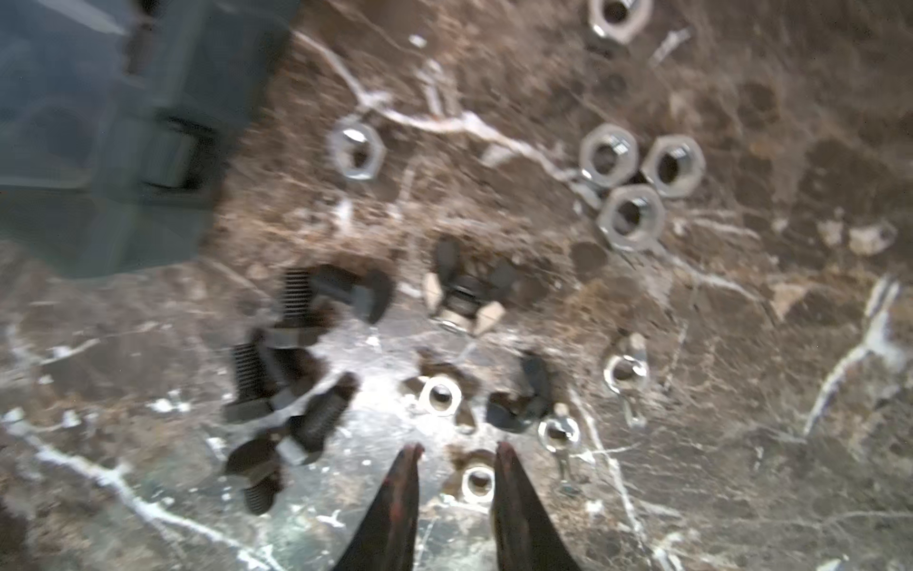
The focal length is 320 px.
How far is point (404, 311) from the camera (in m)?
0.156
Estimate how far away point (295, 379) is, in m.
0.157
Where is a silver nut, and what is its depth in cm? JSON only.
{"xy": [673, 167], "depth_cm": 13.1}
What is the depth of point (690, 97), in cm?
12.9
